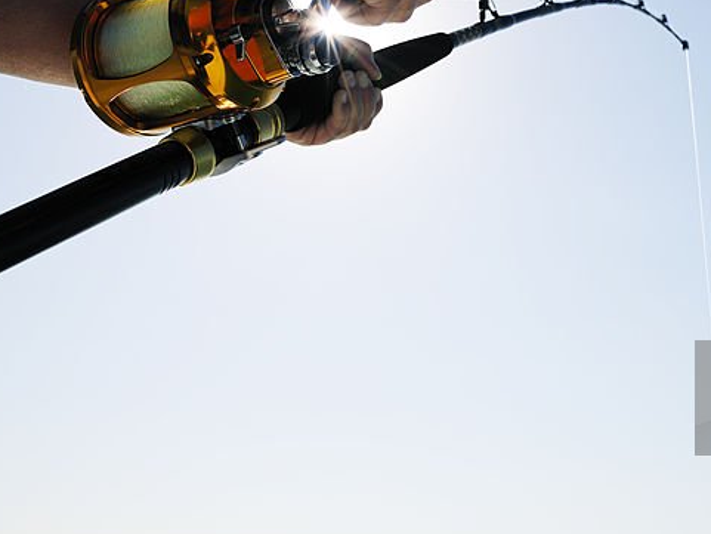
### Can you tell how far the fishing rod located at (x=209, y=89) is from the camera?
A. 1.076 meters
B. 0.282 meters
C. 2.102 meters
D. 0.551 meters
A. 1.076 meters

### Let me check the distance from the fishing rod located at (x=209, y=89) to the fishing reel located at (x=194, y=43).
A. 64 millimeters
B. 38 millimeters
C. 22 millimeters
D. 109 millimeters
B. 38 millimeters

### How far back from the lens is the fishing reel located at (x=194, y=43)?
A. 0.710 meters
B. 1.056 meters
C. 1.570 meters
B. 1.056 meters

